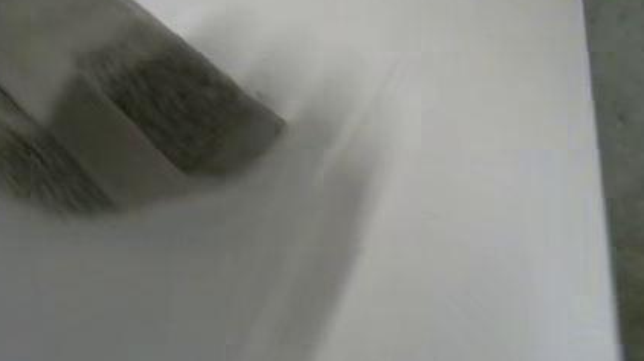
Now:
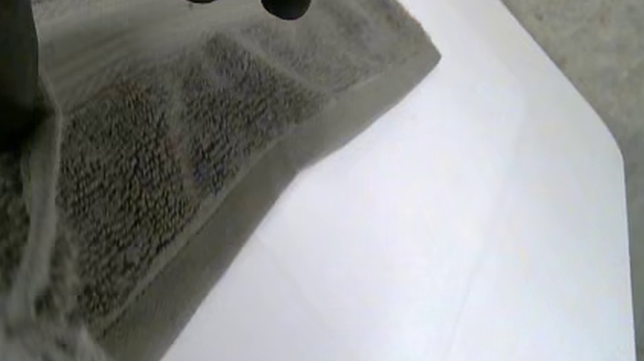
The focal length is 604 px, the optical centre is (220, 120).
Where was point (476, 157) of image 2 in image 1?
[376, 8]
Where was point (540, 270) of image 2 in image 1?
[467, 104]
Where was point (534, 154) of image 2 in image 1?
[458, 0]
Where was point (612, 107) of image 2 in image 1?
out of view
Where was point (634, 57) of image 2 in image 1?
out of view
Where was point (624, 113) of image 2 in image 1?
out of view
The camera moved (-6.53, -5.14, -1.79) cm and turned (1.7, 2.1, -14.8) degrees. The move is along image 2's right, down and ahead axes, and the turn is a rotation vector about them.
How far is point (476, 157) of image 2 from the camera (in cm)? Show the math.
In image 1: (376, 8)
Lens distortion: small
With the camera's turn undone = (376, 8) rotated by (-1.7, -2.1, 14.8) degrees = (373, 67)
Disparity in x = 373 - 476 = -103 px
Pixels from centre = 373 - 220 = 153 px
Depth = (focal length × move right - pixels from centre × move ahead) / disparity = (604 × (-6.53) - 153 × (-1.79)) / (-103) = (-3944.12 - (-273.87)) / (-103) = -3670.25 / (-103) = 35.6 cm
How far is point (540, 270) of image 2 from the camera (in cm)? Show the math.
In image 1: (467, 104)
Lens distortion: small
With the camera's turn undone = (467, 104) rotated by (-1.7, -2.1, 14.8) degrees = (436, 182)
Disparity in x = 436 - 540 = -104 px
Pixels from centre = 436 - 220 = 216 px
Depth = (focal length × move right - pixels from centre × move ahead) / disparity = (604 × (-6.53) - 216 × (-1.79)) / (-104) = (-3944.12 - (-386.64)) / (-104) = -3557.48 / (-104) = 34.2 cm
